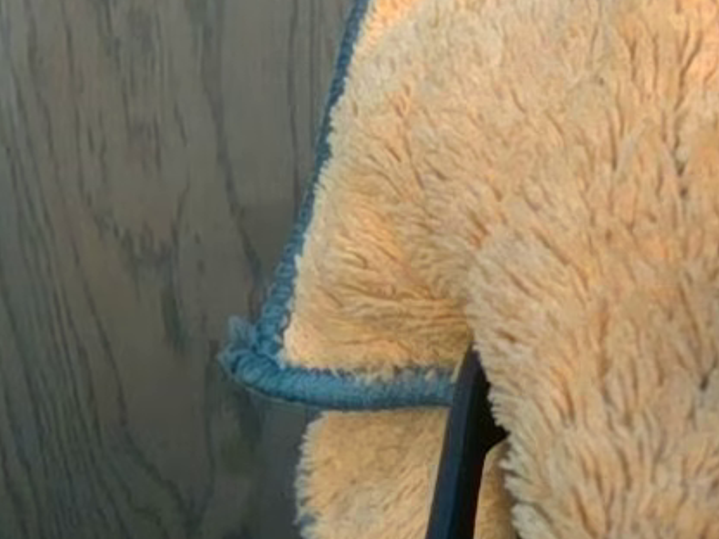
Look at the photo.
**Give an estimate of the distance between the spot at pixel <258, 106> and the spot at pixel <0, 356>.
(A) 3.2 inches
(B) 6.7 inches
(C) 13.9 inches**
B

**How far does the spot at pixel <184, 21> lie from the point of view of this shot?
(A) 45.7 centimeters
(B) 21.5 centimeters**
A

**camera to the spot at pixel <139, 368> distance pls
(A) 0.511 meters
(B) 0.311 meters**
A

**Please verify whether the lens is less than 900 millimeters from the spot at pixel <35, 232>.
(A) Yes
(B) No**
A

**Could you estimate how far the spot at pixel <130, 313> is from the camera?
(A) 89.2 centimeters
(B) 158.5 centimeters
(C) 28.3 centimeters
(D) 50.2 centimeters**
D

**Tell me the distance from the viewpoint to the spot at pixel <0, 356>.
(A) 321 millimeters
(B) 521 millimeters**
B

